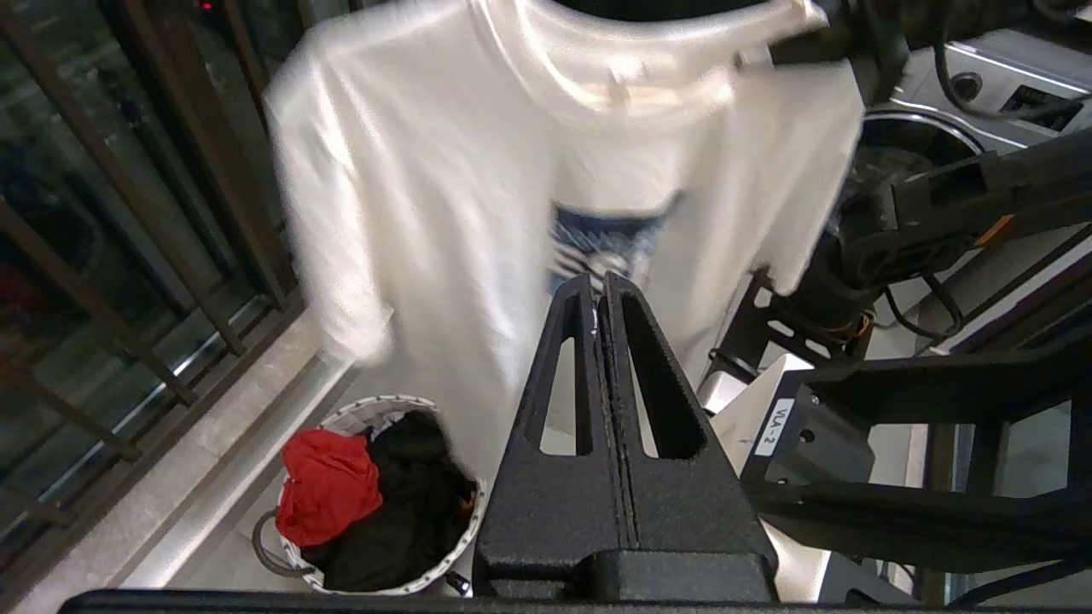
**Question:** Give me the width of the red cloth @ <328, 487>, please.
a. 35.3 cm b. 3.9 cm c. 8.1 cm d. 16.9 cm
**Answer:** d

**Question:** How far is the black garment @ <410, 503> located from the red cloth @ <328, 487>?
a. 14.6 cm b. 63.8 cm c. 30.5 cm
**Answer:** a

**Question:** Say the depth of the red cloth @ <328, 487>.
a. 95.5 cm b. 161.6 cm
**Answer:** a

